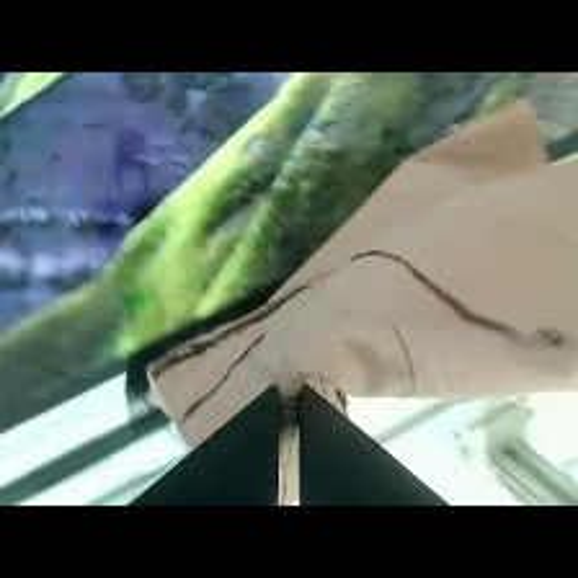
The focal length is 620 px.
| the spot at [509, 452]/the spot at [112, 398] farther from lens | The spot at [509, 452]. |
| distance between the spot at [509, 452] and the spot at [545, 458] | 0.04 meters. |
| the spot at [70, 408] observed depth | 0.48 meters. |
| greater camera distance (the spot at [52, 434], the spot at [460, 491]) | The spot at [460, 491]. |
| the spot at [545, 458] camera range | 0.58 meters. |
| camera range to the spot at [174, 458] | 0.51 meters. |
